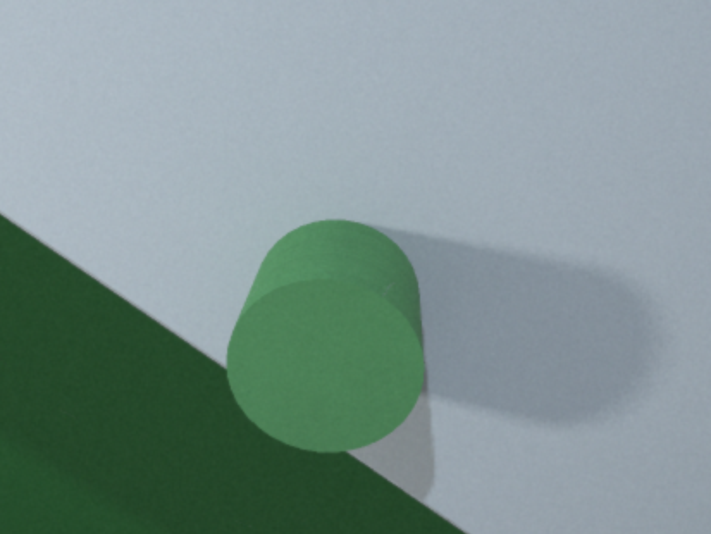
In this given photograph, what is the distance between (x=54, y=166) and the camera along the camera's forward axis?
7.86 inches

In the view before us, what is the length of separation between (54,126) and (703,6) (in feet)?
0.51

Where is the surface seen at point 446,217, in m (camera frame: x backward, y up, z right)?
(-0.199, 0.012, 0.023)

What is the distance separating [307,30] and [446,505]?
0.466 feet

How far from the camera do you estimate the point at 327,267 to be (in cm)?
17.0

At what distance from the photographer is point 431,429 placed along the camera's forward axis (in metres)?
0.22

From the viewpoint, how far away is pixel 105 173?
0.655 ft

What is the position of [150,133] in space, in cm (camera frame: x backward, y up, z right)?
(-19.5, 3.3, -5.0)

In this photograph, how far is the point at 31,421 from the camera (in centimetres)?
105.7

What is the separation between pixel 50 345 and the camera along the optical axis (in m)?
1.01

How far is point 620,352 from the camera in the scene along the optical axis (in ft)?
0.69

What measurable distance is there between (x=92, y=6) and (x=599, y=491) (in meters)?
0.19

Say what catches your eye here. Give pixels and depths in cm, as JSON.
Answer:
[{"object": "cylinder", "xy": [329, 338], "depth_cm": 17.0}]

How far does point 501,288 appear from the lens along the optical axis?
206mm
